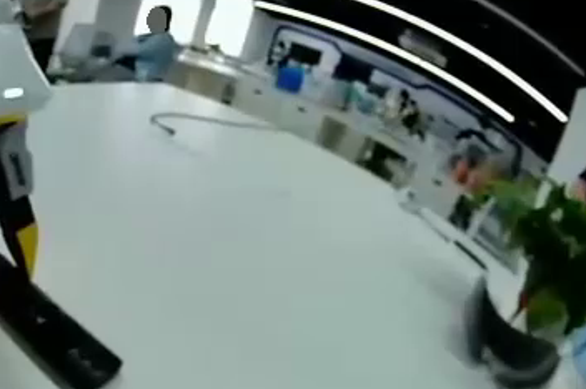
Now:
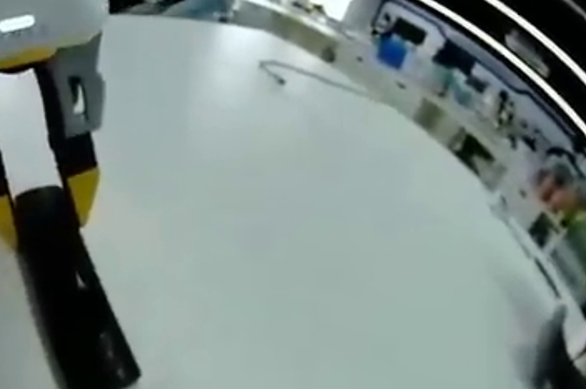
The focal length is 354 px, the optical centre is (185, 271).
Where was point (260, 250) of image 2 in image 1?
[163, 302]
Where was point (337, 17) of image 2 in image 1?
[233, 54]
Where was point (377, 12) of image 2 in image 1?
[272, 41]
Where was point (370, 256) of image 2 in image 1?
[276, 285]
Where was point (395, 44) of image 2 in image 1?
[292, 69]
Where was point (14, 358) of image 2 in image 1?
out of view
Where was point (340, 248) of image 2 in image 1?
[244, 284]
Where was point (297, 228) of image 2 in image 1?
[198, 274]
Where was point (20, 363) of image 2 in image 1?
out of view
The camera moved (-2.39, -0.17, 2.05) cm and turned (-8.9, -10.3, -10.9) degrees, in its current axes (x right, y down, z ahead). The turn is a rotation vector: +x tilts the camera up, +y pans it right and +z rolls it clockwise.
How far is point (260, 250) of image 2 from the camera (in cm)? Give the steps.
Match in image 1: (163, 302)
Lens distortion: small
Without the rotation = (163, 302) rotated by (8.9, 10.3, 10.9) degrees = (226, 248)
Disparity in x = 226 − 260 = -34 px
Pixels from centre = 226 − 185 = 41 px
Depth = (focal length × move right − pixels from centre × move ahead) / disparity = (354 × (-2.39) − 41 × 2.05) / (-34) = (-846.06 − 84.05) / (-34) = -930.11 / (-34) = 27.4 cm
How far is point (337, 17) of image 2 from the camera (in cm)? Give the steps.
Match in image 1: (233, 54)
Lens distortion: too large to triangulate
Depth ≈ 405.3 cm
